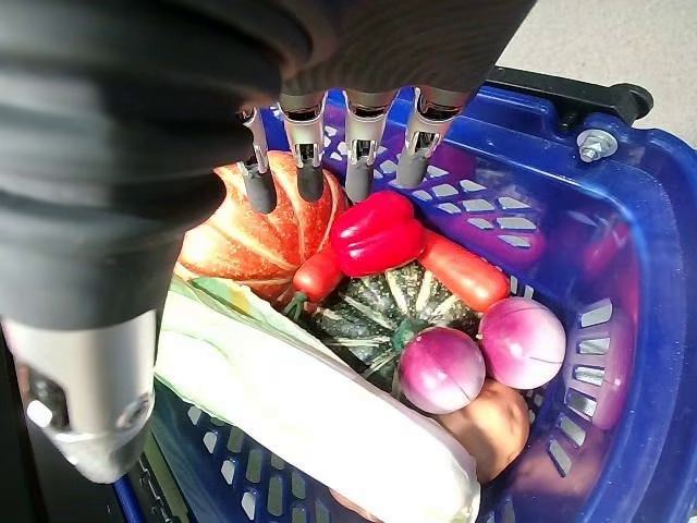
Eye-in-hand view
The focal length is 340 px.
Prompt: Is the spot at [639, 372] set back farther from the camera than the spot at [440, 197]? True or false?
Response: false

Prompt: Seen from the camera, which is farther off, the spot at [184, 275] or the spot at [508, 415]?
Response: the spot at [184, 275]

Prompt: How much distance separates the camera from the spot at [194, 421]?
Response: ~279 millimetres

